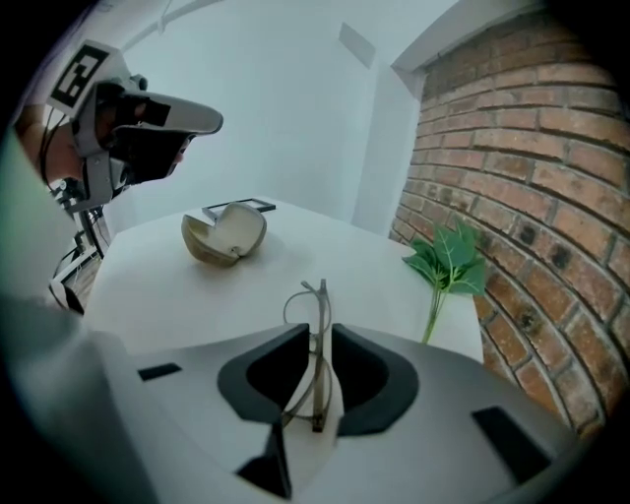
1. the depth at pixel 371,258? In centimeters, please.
The camera is 28.1 cm from pixel 371,258.
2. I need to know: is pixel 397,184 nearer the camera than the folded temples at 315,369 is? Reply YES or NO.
NO
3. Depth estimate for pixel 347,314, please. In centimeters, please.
16.8 cm or so.
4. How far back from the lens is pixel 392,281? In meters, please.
0.228 m, roughly.
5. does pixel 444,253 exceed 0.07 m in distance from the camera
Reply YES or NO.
YES
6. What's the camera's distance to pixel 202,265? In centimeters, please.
Close to 20.7 cm.
